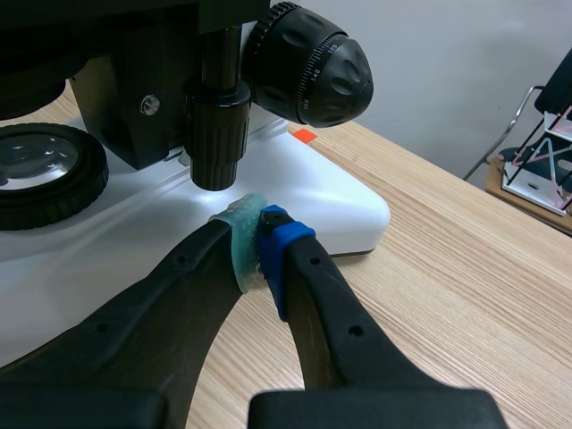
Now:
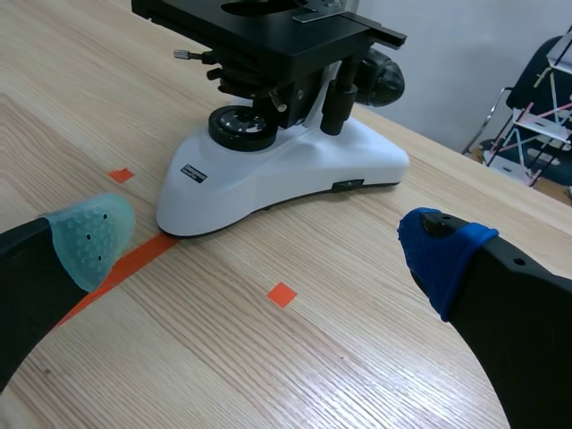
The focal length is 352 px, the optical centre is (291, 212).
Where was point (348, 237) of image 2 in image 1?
[255, 376]
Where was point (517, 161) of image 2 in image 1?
[548, 176]
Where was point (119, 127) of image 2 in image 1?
out of view
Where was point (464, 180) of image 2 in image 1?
[483, 237]
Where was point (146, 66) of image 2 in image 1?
hidden
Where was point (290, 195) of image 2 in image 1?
hidden
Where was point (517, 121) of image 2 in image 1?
[550, 129]
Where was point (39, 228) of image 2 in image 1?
on the gripper
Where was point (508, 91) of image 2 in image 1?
[538, 90]
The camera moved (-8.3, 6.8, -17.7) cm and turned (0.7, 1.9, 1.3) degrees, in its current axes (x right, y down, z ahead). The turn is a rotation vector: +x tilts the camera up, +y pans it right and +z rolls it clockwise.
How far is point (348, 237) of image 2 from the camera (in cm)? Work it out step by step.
In image 1: (255, 376)
Lens distortion: small
With the camera's turn undone = (255, 376) rotated by (-0.7, -1.9, -1.3) degrees = (247, 383)
Parallax in y = 383 - 237 = 146 px
Pixels from centre = 383 - 212 = 171 px
Depth = (focal length × move down - pixels from centre × move ahead) / parallax = (352 × 6.8 - 171 × (-17.7)) / 146 = (2393.6 - (-3026.7)) / 146 = 5420.3 / 146 = 37.1 cm
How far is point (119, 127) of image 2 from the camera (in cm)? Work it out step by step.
In image 1: out of view, so can't triangulate
Depth ≈ 42.6 cm
